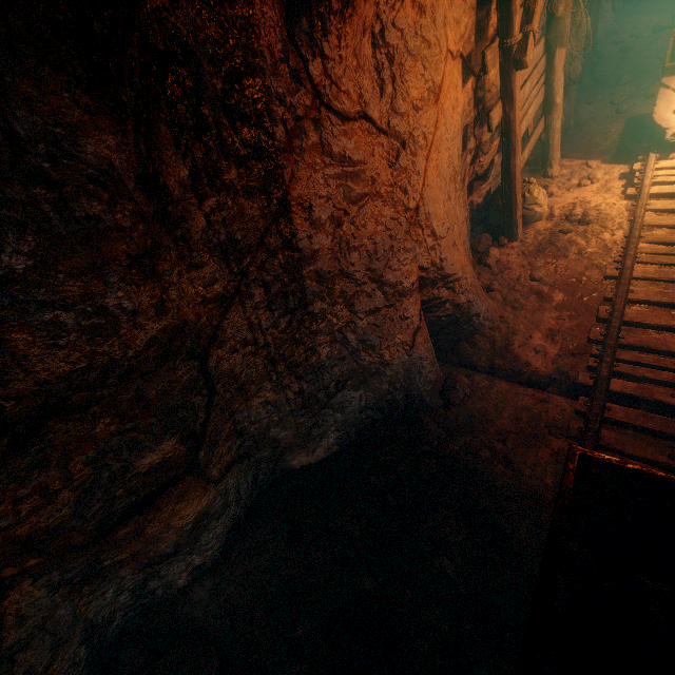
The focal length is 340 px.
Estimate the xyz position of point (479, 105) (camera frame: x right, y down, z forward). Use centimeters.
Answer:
(211, -345, 503)

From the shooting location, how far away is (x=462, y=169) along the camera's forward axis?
532cm

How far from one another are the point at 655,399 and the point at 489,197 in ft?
15.4

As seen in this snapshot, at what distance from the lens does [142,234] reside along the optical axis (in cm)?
173

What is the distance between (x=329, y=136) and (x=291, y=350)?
186cm

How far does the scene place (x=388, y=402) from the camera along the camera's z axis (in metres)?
4.21

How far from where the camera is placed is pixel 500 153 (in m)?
6.96

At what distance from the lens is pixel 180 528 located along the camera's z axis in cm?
274

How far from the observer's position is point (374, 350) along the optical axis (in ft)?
12.9

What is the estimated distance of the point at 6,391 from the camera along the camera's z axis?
1.47 meters

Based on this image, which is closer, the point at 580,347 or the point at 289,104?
the point at 289,104

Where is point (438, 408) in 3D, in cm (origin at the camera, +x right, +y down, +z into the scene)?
(128, 90, 427)

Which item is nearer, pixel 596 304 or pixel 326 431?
pixel 326 431

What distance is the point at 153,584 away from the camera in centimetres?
285

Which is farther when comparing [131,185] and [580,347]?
[580,347]

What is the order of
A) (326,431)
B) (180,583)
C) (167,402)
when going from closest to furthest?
(167,402), (180,583), (326,431)

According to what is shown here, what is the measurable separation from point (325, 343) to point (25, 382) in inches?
95.2

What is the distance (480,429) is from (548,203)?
5140mm

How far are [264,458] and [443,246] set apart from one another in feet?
11.0

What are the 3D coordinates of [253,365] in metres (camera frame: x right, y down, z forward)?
(-0.73, 0.24, 2.93)

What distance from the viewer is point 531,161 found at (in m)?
7.62

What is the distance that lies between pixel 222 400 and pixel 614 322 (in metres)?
4.79

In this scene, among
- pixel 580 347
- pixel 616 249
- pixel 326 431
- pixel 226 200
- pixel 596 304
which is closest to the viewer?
pixel 226 200
